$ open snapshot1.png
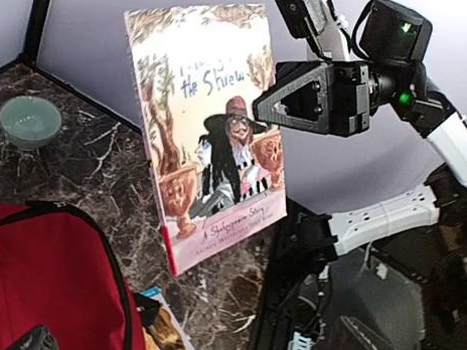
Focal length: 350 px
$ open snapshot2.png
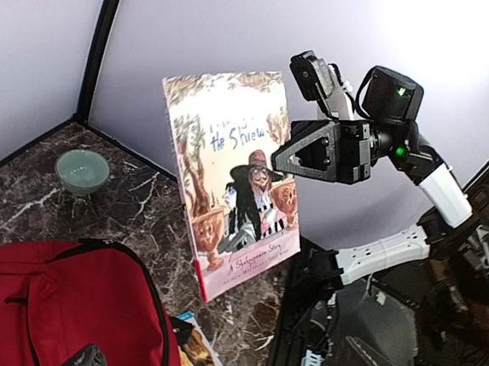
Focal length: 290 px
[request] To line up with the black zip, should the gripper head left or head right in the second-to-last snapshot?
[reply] left
